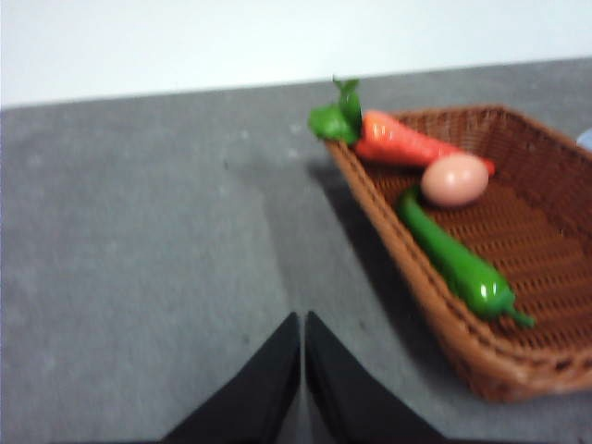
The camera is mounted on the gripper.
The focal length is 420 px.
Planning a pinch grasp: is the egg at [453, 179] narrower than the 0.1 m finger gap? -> yes
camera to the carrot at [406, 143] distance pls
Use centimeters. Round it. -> 37 cm or so.
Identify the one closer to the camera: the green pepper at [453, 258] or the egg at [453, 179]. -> The green pepper, by the look of it.
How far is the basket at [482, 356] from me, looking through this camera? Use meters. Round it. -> Approximately 0.18 m.
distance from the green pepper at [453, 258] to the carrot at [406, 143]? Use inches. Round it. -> Roughly 5 in.
